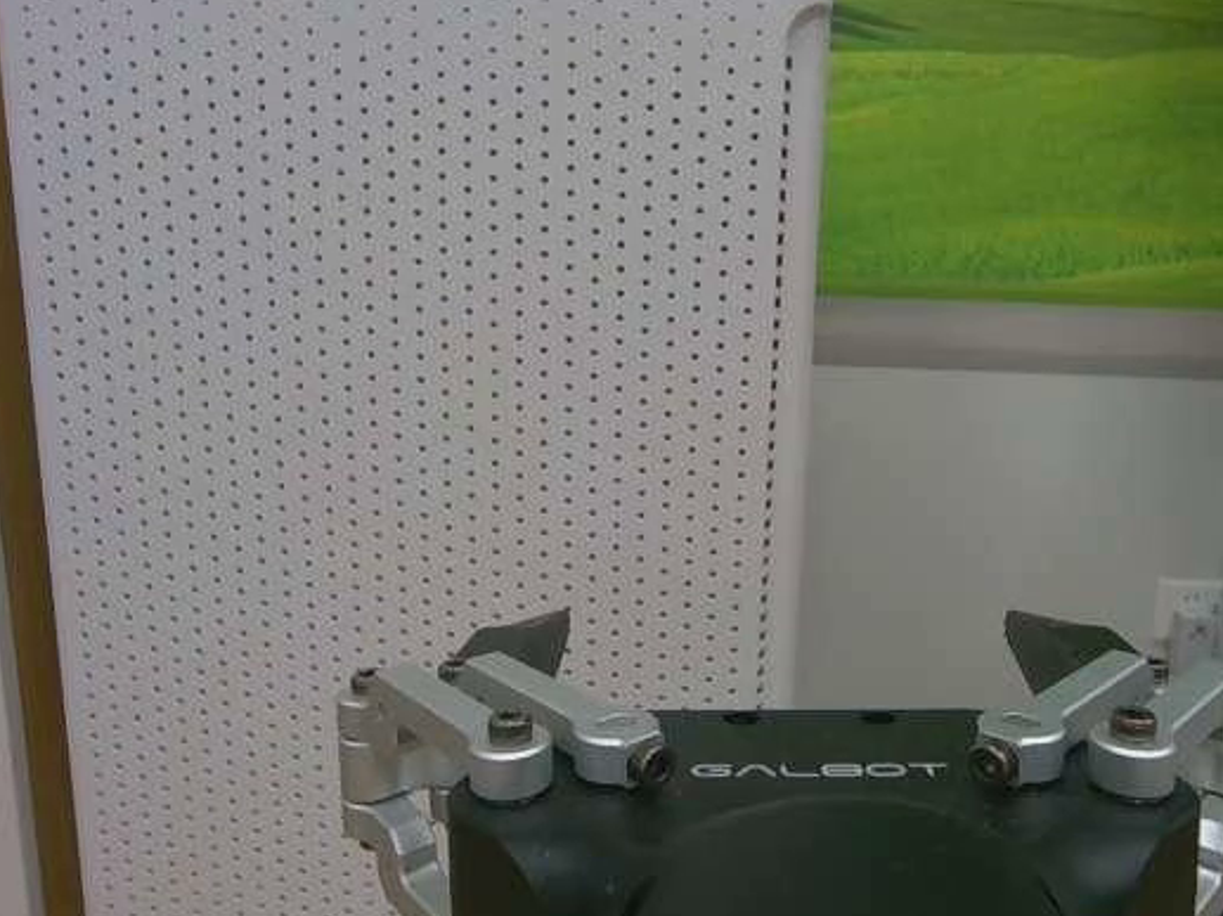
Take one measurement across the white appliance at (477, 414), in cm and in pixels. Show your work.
Actual span ≈ 54.2 cm
Endpoints: (39, 414), (807, 414)
Span in the image = 807 − 39 = 768 px
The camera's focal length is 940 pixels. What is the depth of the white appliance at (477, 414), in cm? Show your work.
Distance from the camera = focal length × actual span / span in the image = 940 × 54.2 / 768 = 66.3 cm
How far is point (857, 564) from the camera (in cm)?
120.6
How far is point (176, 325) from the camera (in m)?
0.637
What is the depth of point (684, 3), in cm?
58.7
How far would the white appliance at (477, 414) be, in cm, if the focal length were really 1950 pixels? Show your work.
Distance from the camera = focal length × actual span / span in the image = 1950 × 54.2 / 768 = 137.6 cm
